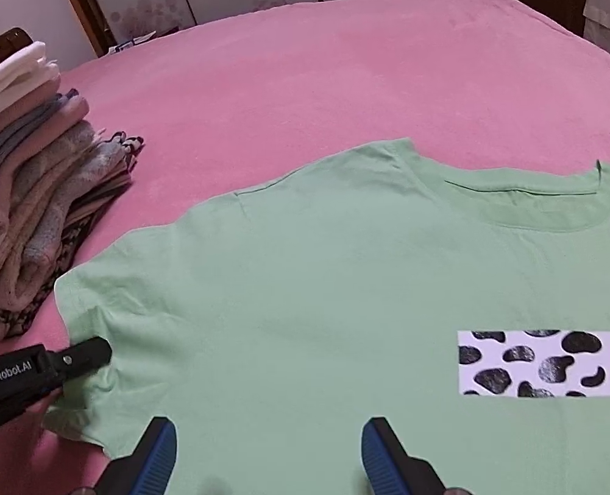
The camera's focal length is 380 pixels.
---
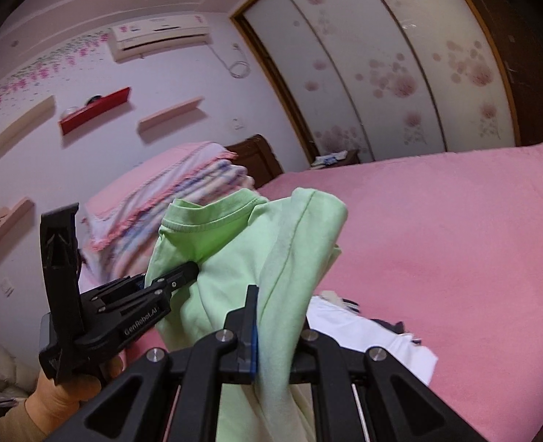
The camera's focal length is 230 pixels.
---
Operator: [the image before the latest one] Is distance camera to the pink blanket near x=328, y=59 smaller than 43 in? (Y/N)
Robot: Y
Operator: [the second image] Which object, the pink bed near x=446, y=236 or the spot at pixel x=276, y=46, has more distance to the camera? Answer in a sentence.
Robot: The more distant is the spot at pixel x=276, y=46.
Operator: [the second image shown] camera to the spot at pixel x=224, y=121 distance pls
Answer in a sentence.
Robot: It's 62 in away.
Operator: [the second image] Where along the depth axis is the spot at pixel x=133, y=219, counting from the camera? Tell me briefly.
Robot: 23 in or so.
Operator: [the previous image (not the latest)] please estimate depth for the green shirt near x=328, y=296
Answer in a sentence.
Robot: Its depth is about 8 in.
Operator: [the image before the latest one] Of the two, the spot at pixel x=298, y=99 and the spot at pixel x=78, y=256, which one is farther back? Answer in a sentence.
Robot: It's the spot at pixel x=298, y=99.
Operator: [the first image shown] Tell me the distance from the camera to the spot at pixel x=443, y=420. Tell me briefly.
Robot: Depth: 6 in.
